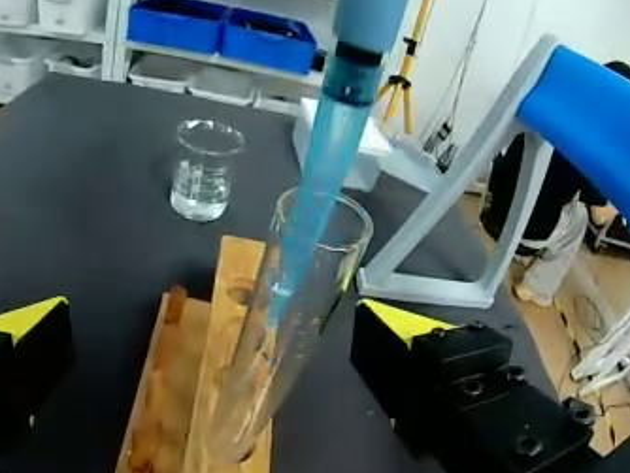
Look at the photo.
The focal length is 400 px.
Question: Distance, the spot at (315, 296) to the spot at (459, 298)? Use m. Just the number.
Answer: 0.35

Question: Distance, the spot at (93, 61) to the spot at (168, 23)? Use m. Just the number.
Answer: 0.66

Question: Distance, the spot at (266, 70) to the spot at (338, 313)? Use m. Just the number.
Answer: 1.54

Question: From where this photo was taken, how far away is the spot at (266, 70)? Use m. Just the number.
Answer: 1.65

Question: What distance is the spot at (168, 23) from the camera at? Use m. Just the number.
Answer: 1.42

Question: Which has the lower depth value, the spot at (93, 61) or the spot at (459, 298)?
Answer: spot at (459, 298)

Question: I'd like the distance from the camera to the spot at (182, 4). Use m. Just the number.
Answer: 1.80

Question: The spot at (338, 313) closer than the spot at (315, 296)?
Answer: No.

